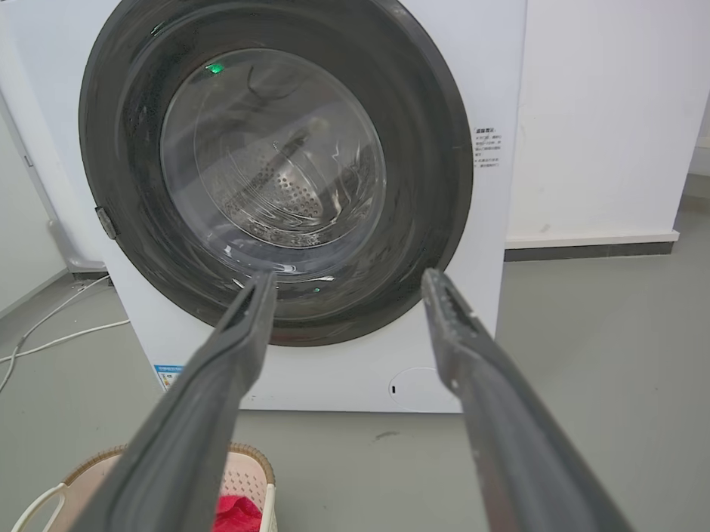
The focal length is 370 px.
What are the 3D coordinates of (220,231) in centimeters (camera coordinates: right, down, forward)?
(-20.4, -5.3, 55.2)

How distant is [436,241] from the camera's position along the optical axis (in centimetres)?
46.2

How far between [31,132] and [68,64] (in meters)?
0.984

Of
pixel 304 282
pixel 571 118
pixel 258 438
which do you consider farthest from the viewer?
pixel 571 118

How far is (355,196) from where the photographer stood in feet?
1.673

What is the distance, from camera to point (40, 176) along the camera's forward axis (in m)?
1.189

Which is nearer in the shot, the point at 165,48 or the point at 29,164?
the point at 165,48

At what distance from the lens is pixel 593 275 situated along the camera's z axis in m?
1.108

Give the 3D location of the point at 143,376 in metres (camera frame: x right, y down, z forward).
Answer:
(-0.528, 0.275, 0.905)

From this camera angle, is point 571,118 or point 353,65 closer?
point 353,65

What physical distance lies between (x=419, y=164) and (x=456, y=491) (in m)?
0.527

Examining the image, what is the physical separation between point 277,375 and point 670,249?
123.0 centimetres

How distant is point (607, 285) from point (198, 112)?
3.658 feet

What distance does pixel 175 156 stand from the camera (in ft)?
1.613

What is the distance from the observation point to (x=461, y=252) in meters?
0.522

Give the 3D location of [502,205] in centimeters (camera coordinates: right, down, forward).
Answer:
(19.1, -7.9, 48.6)

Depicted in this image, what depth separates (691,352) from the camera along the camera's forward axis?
81.3cm

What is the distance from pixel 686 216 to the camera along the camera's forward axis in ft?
4.461

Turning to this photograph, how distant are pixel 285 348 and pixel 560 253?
37.51 inches

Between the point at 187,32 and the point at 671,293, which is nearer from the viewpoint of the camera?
the point at 187,32

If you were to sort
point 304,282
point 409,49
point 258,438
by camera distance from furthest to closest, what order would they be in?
point 258,438 → point 304,282 → point 409,49

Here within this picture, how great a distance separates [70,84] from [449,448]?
2.640 feet

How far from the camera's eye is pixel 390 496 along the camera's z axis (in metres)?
0.611
